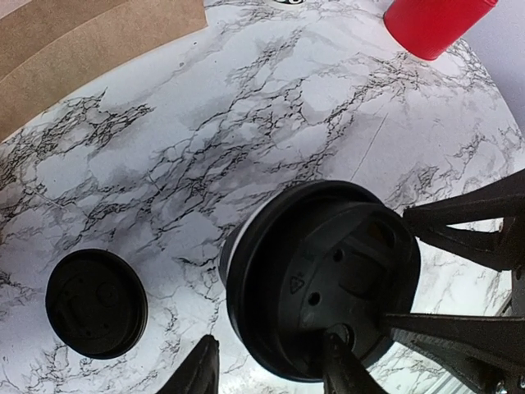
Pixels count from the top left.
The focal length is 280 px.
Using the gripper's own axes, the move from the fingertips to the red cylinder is 20.3 centimeters right, 18.2 centimeters up and 27.8 centimeters forward.
